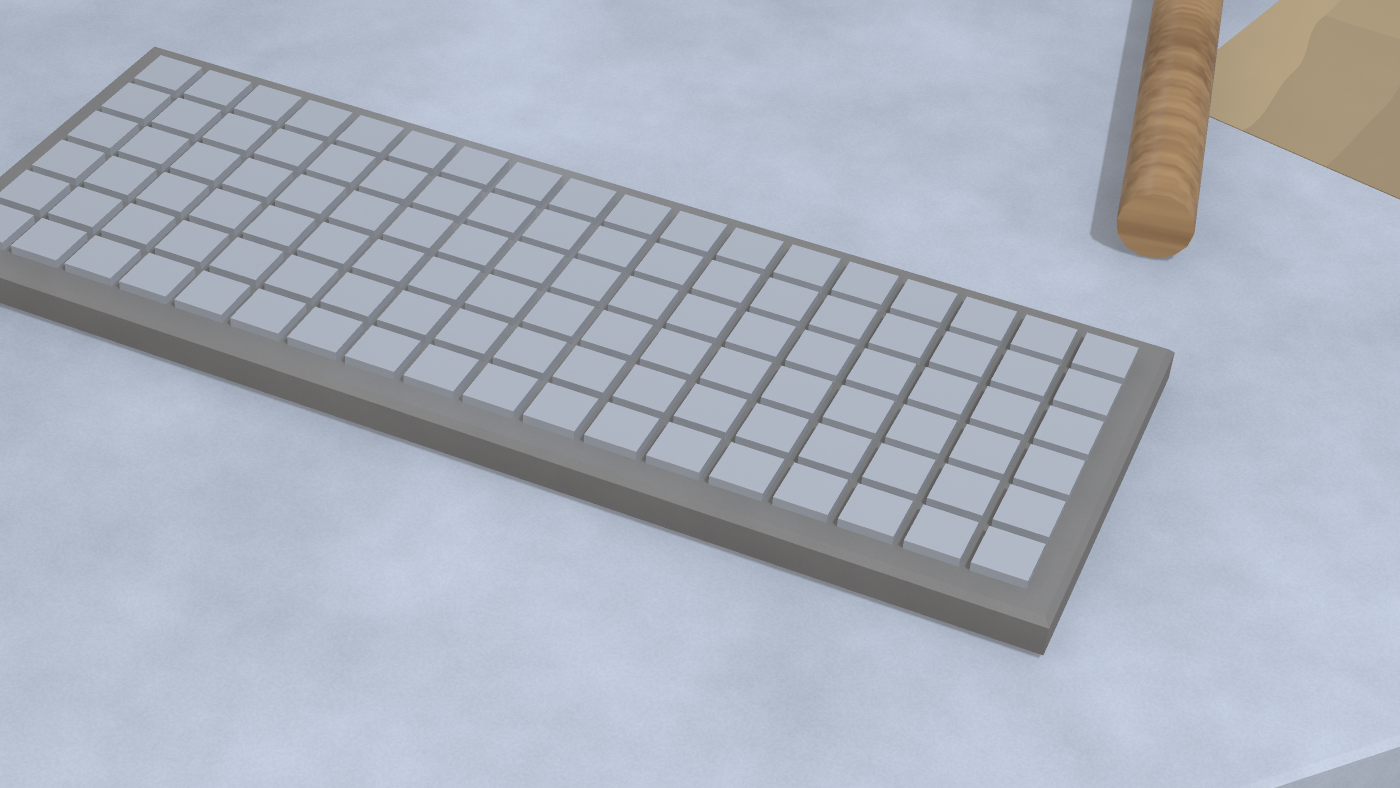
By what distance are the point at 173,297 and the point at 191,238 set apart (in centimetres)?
2.6

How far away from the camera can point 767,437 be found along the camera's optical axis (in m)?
0.69

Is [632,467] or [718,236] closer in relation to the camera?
[632,467]

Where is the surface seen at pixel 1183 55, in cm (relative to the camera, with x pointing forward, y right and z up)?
(84.3, 16.6, 11.6)

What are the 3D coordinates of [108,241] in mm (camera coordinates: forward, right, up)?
(739, -178, 46)

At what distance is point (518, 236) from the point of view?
2.489ft

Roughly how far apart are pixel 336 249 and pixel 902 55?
0.792ft

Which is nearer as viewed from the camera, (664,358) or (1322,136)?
(664,358)

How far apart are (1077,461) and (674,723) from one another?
0.14 meters

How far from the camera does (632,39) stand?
34.54 inches

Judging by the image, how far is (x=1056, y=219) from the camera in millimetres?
807

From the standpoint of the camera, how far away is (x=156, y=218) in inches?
29.51

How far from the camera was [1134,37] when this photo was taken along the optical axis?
0.90m

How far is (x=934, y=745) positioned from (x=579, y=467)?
0.421 feet

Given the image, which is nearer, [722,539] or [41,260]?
[722,539]

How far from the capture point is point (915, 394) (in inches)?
27.80

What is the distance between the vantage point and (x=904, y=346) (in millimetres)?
723
